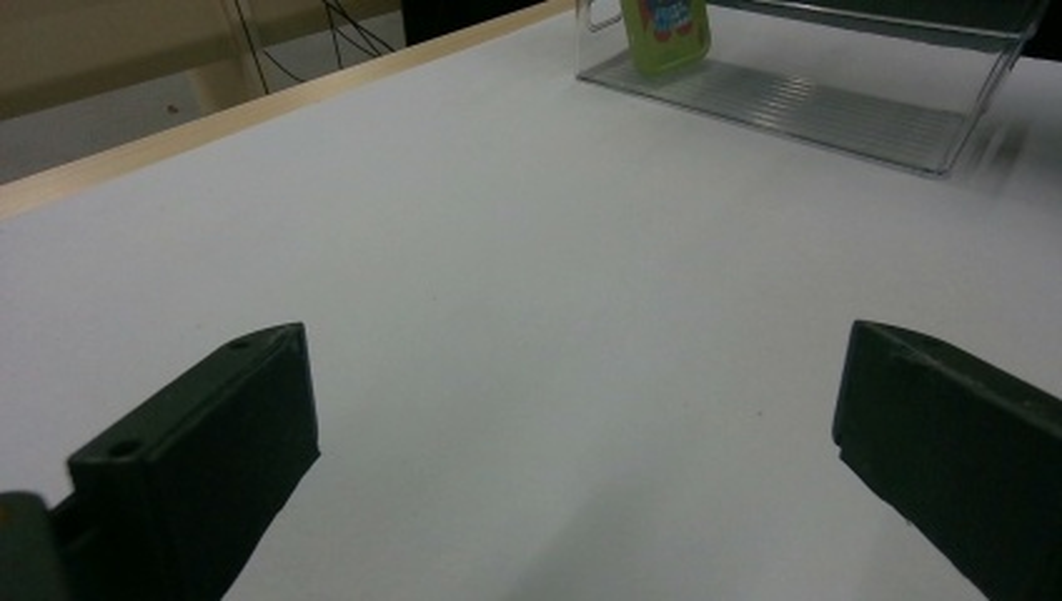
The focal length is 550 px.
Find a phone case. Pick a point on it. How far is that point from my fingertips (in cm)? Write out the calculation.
Where the fingertips would meet: pixel (577, 336), depth: about 11.4 cm
Phone case: pixel (665, 31), depth: about 37.5 cm
Forward = object depth - fingertip depth = 37.5 - 11.4 = 26.1 cm
Right of the fingertips: about 8.3 cm
Down from the fingertips: about -19.4 cm
Straight-line distance = sqrt(forward^2 + right^2 + down^2) = sqrt(26.1^2 + 8.3^2 + (-19.4)^2) = 33.6 cm
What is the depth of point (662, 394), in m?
0.199
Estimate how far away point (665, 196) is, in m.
0.294
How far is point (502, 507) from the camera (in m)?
0.168
